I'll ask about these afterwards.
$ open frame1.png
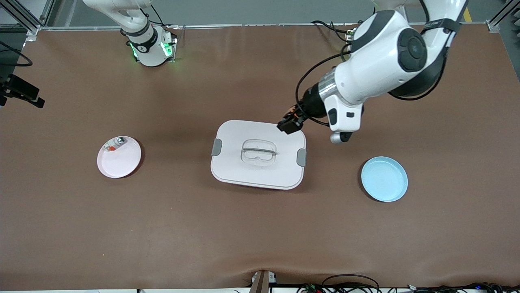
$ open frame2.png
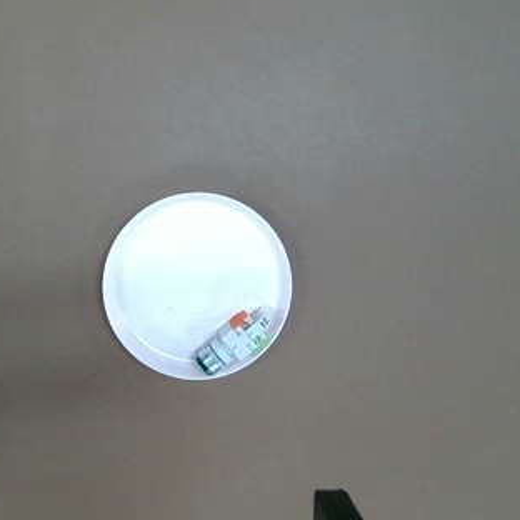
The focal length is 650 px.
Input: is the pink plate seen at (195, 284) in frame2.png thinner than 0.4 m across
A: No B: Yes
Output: B
